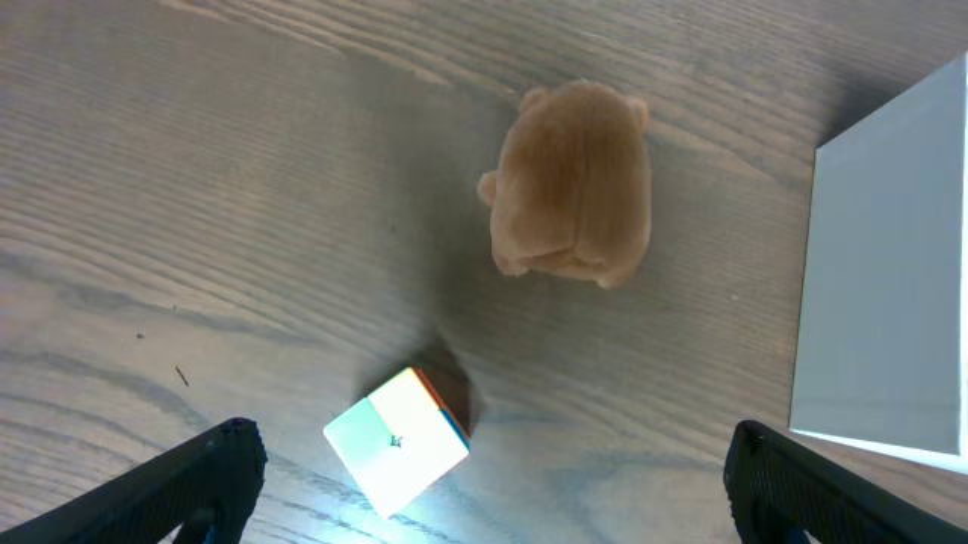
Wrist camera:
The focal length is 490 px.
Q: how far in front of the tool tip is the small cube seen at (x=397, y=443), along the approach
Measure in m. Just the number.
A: 0.096
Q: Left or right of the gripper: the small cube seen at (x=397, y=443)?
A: left
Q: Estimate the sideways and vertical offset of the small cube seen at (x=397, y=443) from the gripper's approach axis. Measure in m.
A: left by 0.041, then down by 0.097
